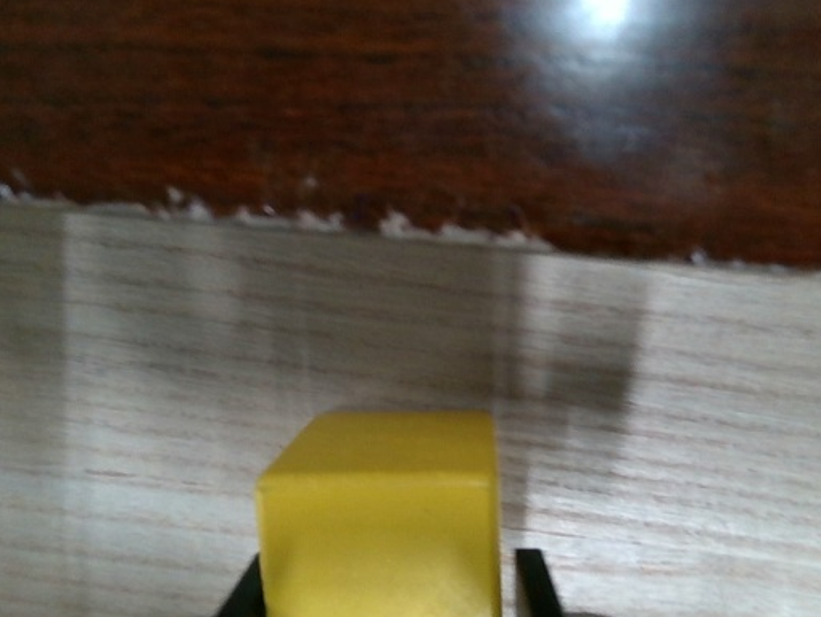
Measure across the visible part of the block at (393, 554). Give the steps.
Real span ≈ 4.9 cm
Edge pixels: (262, 556), (498, 553)
Span in pixels = sqrt((498 - 262)^2 + (556 - 553)^2) = 236 px
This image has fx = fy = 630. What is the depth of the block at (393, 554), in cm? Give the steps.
Distance from the camera = focal length * real span / span in pixels = 630 * 4.9 / 236 = 13.1 cm
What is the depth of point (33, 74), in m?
0.077
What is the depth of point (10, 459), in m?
0.180
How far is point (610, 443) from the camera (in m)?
0.169
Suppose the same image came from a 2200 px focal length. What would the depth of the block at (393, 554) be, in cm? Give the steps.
Distance from the camera = focal length * real span / span in pixels = 2200 * 4.9 / 236 = 45.7 cm
